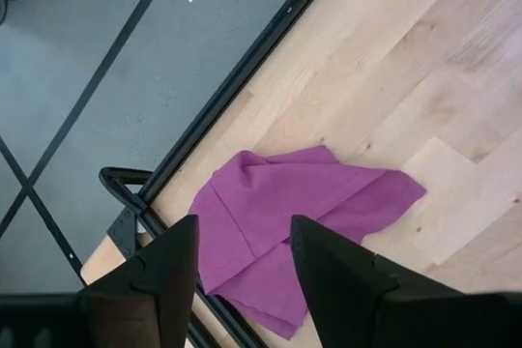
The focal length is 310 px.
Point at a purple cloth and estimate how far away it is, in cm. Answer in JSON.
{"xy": [261, 189], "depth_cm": 36.3}
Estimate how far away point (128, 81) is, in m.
1.589
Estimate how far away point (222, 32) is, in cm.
135.7
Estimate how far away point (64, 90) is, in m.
1.802
